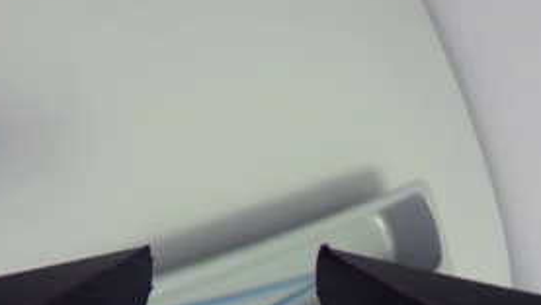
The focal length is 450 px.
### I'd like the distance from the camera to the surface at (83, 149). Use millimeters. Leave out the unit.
272

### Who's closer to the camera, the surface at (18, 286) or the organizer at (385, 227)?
surface at (18, 286)

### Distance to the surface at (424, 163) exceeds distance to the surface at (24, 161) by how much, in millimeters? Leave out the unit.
273

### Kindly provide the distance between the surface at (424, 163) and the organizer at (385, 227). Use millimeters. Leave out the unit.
133

